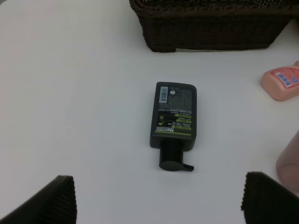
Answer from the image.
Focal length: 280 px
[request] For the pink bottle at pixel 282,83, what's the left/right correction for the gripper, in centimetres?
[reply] right 20 centimetres
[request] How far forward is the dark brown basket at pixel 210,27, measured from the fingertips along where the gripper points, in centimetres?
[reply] approximately 39 centimetres
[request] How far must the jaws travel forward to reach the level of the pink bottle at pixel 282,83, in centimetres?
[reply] approximately 32 centimetres
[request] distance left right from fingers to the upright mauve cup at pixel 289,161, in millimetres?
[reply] right 170 millimetres
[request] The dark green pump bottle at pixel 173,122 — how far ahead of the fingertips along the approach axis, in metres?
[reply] approximately 0.26 metres
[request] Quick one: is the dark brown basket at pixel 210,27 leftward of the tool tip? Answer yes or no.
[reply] no
